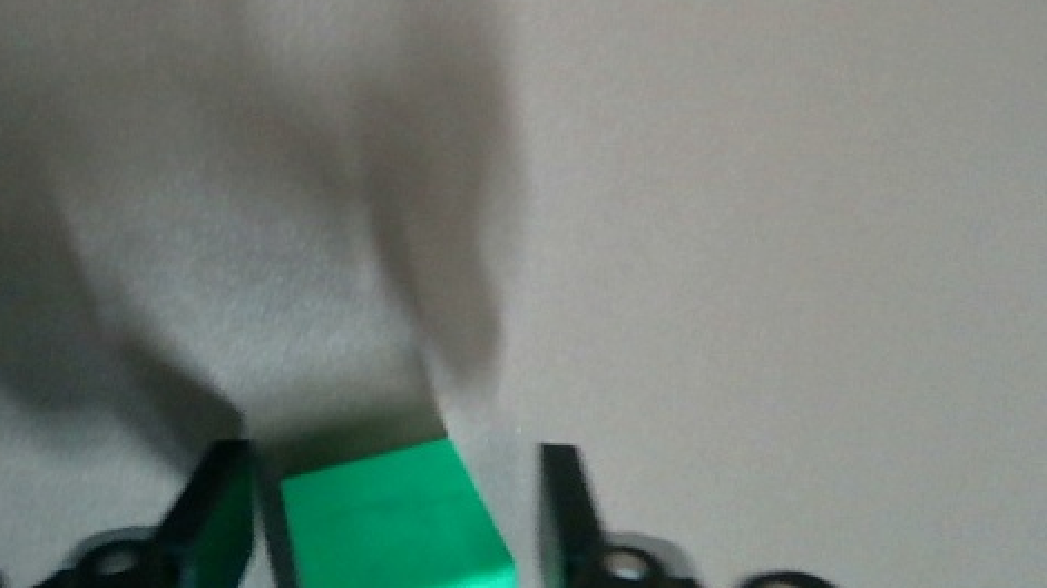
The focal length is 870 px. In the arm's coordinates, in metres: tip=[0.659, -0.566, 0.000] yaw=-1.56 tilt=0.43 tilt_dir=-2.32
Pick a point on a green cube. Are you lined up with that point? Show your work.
Green cube: pixel (395, 586)
Going straight down, the gripper lands at: (395, 525)
Error right in the picture ≈ -0.007 m
Error up in the picture ≈ 0.012 m (measured parallel to the ground, though from here the point appears below the landing spot)
Picture right, in the arm's axes = (cos(yaw), sin(yaw)) = (cos(-1.56), sin(-1.56)) = (0.011, -1.000)
Picture up, in the arm's axes = (-sin(yaw), cos(yaw)) = (1.000, 0.011)
Move = error right × picture right + error up × picture up = -0.007 × (0.011, -1.000) + 0.012 × (1.000, 0.011) = (0.012, 0.007) m
Target = tip + move = (0.659, -0.566) + (0.012, 0.007) = (0.671, -0.559) m
Distance to move = √(0.012² + 0.007²) = 0.014 m
Lined up (within 0.02 m)? 0.014 < 0.02, so yes
